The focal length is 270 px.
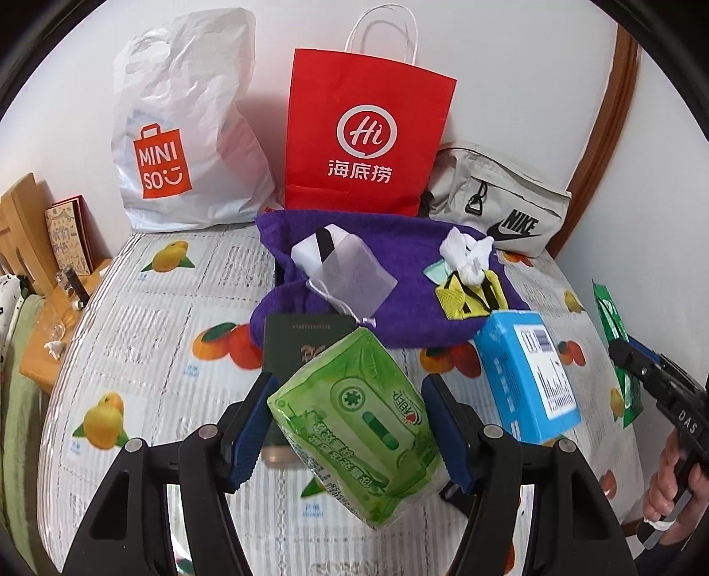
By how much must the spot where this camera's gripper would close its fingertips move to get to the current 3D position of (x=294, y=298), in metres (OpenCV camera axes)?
(-0.060, -0.045, 0.158)

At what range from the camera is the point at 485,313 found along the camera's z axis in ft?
1.09

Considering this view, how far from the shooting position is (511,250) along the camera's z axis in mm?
481

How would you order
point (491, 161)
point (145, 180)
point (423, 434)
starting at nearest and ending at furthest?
point (423, 434), point (145, 180), point (491, 161)

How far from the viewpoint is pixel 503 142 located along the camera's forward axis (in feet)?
1.47

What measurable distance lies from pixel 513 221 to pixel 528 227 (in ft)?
0.15

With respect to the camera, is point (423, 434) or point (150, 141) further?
point (150, 141)

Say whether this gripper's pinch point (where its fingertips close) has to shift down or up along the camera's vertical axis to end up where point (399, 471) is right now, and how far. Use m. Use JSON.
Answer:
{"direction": "down", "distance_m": 0.025}

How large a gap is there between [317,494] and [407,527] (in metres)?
0.09

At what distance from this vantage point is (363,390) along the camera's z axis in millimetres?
95

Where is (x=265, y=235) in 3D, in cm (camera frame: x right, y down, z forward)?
(-10.8, -9.2, 32.7)

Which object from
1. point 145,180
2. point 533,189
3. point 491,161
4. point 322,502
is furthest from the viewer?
point 533,189

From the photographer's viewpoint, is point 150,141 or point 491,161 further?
point 491,161

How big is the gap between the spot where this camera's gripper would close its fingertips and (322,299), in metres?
0.17

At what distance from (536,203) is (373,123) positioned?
0.36 m

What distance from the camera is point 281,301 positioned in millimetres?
265

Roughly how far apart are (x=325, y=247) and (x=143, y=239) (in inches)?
12.13

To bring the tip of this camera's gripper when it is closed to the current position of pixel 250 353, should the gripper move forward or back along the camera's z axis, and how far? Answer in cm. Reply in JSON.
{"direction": "forward", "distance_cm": 13.0}

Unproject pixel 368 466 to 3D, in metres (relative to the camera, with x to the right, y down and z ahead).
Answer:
(0.006, 0.056, 0.084)

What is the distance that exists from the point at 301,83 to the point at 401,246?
28.9 cm

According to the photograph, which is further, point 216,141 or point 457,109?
point 457,109

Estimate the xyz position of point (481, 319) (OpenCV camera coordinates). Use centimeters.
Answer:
(15.5, 1.4, 29.5)

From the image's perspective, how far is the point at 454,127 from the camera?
428mm

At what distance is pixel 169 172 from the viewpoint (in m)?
0.26

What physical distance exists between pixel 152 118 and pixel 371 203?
0.35 meters

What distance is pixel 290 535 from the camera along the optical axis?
0.521 feet

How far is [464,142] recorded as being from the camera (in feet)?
1.22
